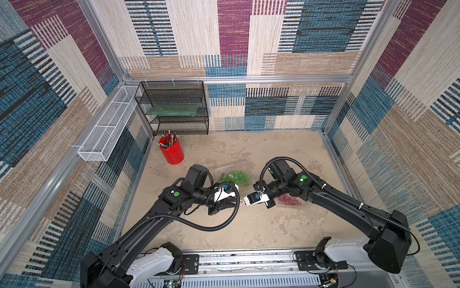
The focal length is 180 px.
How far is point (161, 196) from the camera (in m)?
0.52
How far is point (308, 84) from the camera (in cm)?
101.6
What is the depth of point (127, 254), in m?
0.41
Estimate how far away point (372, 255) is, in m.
0.45
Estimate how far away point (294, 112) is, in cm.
117.6
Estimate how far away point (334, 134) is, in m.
1.18
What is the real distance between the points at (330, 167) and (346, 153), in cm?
12.9
